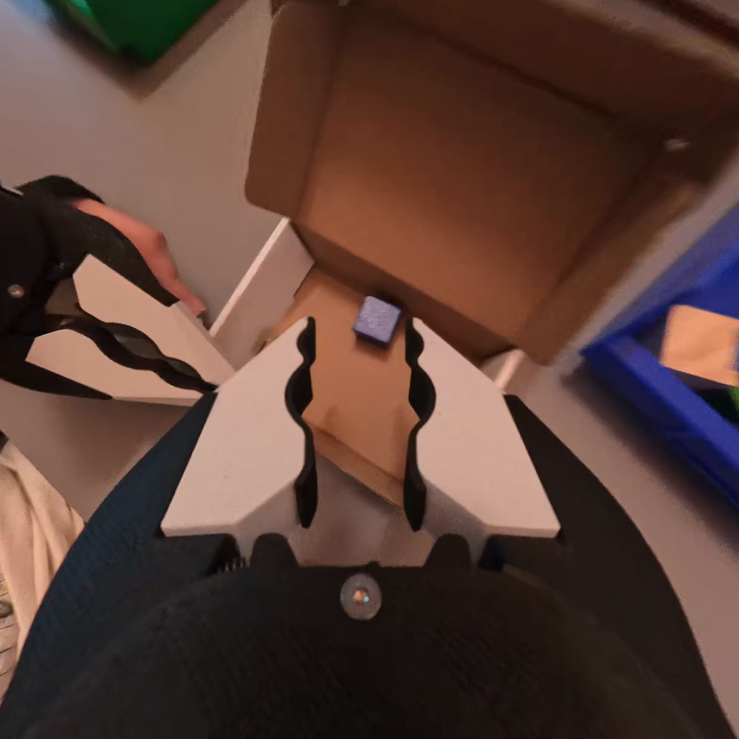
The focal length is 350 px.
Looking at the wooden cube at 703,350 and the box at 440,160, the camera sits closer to the box.
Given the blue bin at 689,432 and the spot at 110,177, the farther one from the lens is the spot at 110,177.
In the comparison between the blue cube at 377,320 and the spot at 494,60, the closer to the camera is the spot at 494,60.
